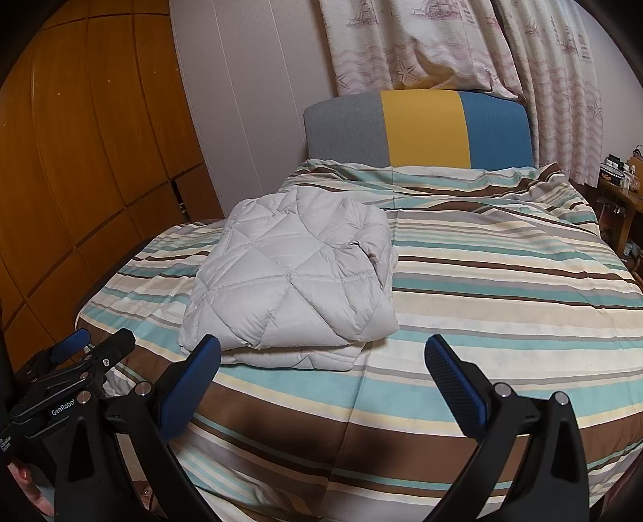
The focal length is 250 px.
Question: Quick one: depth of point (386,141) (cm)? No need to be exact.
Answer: 99 centimetres

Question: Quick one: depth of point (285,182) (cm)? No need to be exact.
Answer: 105 centimetres

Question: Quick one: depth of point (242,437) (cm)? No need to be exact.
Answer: 23 centimetres

